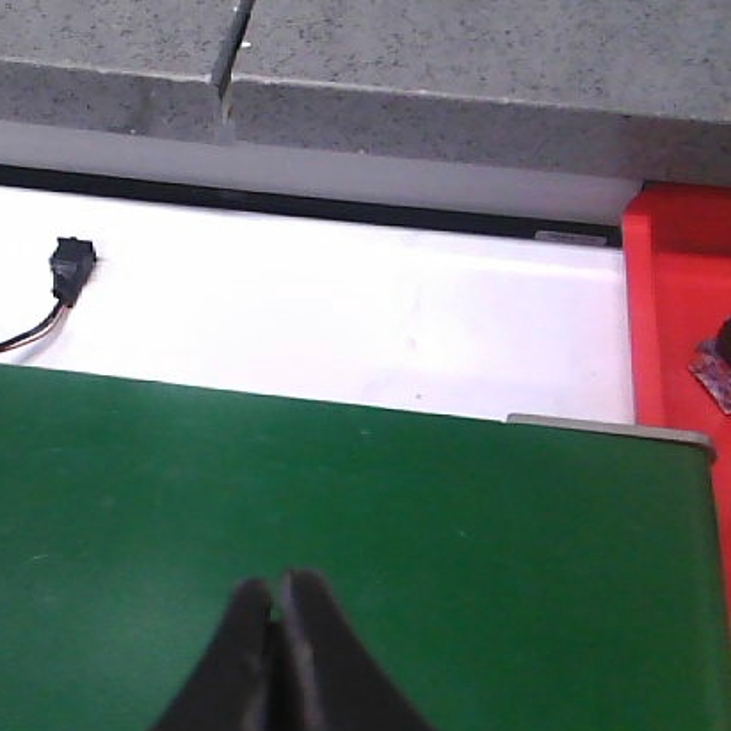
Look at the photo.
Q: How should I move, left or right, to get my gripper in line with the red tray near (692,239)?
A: right
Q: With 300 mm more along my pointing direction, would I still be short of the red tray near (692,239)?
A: yes
